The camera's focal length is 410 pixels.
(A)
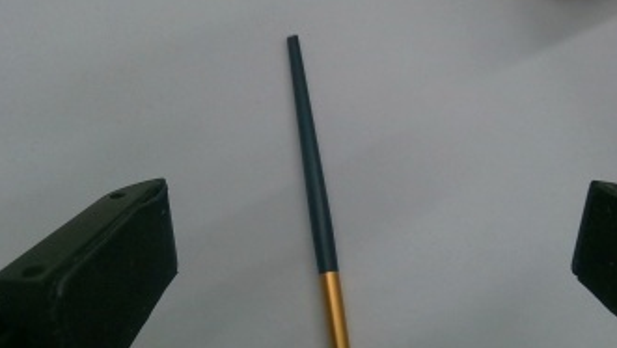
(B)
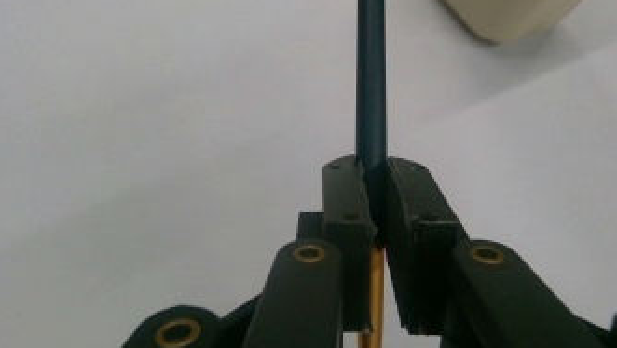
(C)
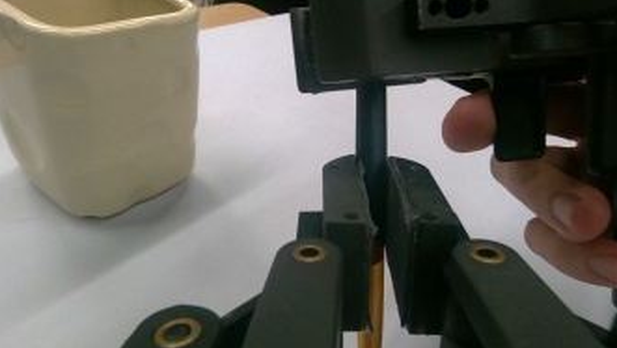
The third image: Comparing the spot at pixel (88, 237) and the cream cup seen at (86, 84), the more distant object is the spot at pixel (88, 237).
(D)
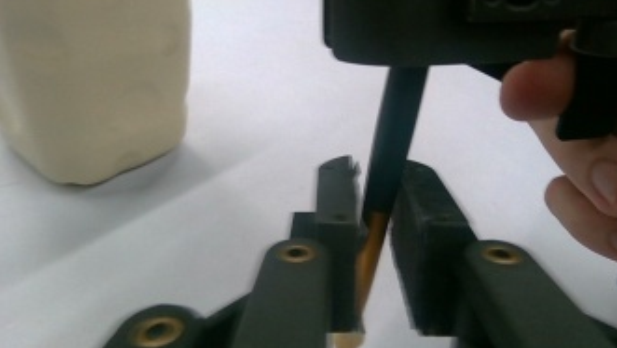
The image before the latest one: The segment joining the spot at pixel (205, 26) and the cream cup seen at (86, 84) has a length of 378 mm.
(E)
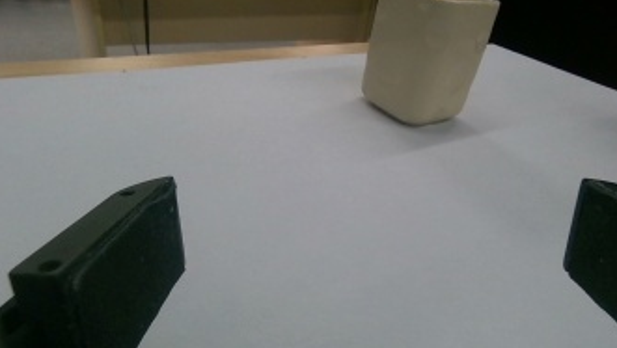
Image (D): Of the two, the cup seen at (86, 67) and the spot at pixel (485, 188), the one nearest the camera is the cup seen at (86, 67).
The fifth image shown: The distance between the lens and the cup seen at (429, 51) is 319 mm.
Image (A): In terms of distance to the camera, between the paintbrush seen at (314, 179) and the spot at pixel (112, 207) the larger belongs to the paintbrush seen at (314, 179).
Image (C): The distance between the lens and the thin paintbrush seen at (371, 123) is 102 mm.
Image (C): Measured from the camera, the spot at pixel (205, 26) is 522 mm away.
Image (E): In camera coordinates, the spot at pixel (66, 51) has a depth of 2234 mm.
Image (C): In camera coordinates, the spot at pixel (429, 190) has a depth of 90 mm.
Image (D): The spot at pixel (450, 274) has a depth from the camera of 79 mm.
